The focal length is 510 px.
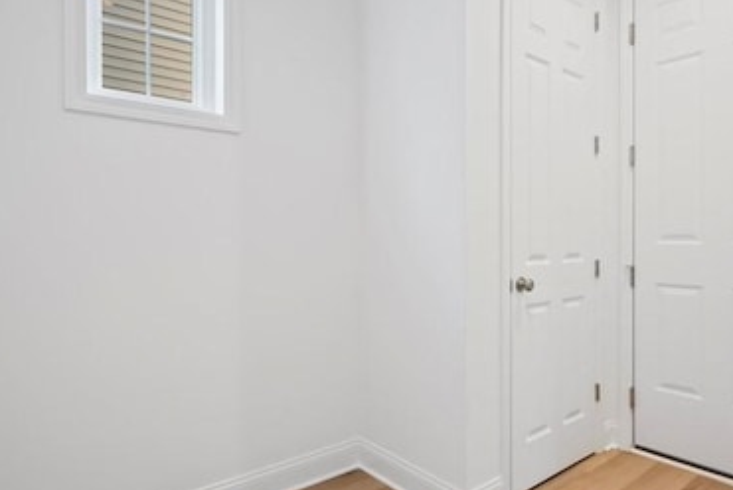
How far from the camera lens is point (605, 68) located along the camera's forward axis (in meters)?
2.49

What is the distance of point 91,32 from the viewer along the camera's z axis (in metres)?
1.94

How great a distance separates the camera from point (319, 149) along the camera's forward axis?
237 centimetres

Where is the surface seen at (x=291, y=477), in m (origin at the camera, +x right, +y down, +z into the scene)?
(-0.31, 1.01, 2.27)

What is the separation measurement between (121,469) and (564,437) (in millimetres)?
1825

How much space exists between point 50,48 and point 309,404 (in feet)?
5.43

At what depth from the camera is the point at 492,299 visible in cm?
202

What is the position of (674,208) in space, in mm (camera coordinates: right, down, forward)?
(1471, -173, 2274)

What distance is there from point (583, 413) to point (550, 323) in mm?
551

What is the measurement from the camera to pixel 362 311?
251 centimetres

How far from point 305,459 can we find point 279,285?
0.79m

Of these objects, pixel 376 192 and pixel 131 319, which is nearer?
pixel 131 319

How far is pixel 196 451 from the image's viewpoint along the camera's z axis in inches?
80.9

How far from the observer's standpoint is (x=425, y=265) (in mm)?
2121

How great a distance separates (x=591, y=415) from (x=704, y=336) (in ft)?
2.15

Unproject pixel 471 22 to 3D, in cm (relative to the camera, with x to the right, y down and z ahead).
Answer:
(41, -85, 193)

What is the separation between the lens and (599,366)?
2485 millimetres

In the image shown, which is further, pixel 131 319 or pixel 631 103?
pixel 631 103

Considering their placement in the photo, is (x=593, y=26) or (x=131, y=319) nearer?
(x=131, y=319)

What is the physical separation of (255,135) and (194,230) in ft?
1.54

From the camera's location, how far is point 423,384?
2.13 m
